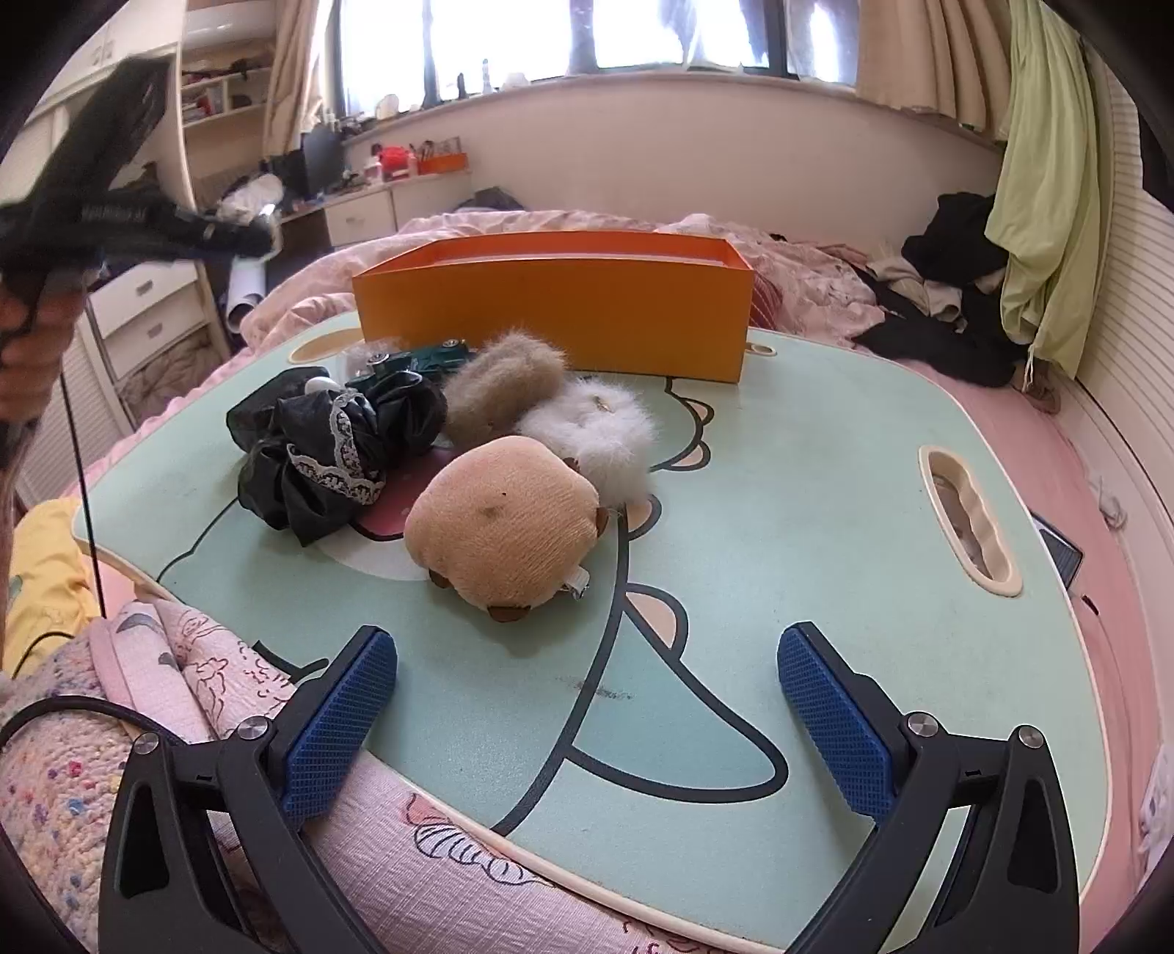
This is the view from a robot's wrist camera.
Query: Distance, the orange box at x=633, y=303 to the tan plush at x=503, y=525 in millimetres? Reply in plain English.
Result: Somewhere around 158 mm.
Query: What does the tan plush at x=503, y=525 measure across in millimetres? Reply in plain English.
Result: About 45 mm, judging by the image.
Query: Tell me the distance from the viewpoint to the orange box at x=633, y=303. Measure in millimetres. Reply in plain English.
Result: Its depth is about 217 mm.
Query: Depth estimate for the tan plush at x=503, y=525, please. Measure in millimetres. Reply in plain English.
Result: 111 mm from the camera.
